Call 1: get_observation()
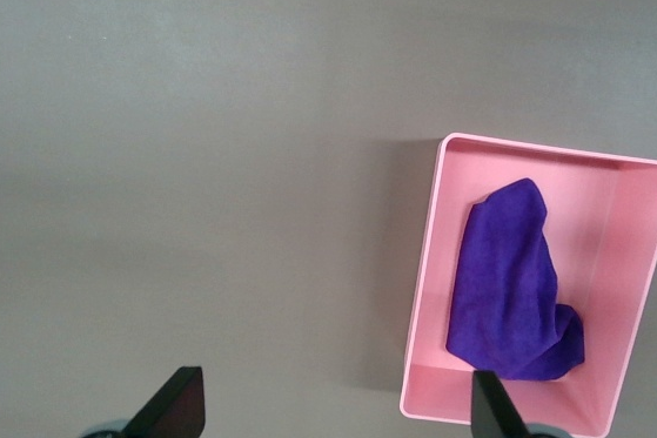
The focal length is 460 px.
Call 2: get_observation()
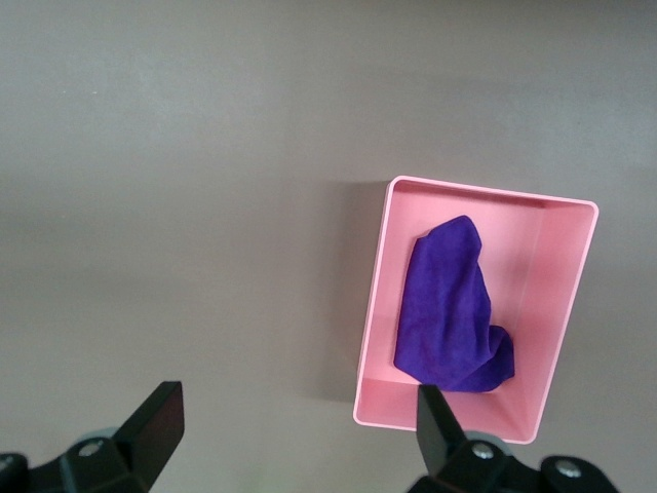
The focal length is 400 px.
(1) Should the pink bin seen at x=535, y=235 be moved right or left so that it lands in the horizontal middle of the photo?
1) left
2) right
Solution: 1) left
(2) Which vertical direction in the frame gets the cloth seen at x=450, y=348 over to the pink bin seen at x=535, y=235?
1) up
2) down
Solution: 1) up
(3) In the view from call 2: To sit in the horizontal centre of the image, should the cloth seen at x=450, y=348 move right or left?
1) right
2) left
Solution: 2) left
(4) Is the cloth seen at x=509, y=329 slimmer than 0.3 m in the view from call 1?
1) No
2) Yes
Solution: 2) Yes
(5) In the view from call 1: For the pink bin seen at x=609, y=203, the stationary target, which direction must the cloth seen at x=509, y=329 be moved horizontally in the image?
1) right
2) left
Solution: 1) right
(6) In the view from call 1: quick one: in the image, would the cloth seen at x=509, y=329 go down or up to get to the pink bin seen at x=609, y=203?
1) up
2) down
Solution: 1) up
